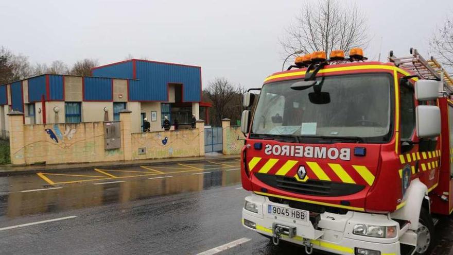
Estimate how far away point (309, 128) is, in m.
4.14
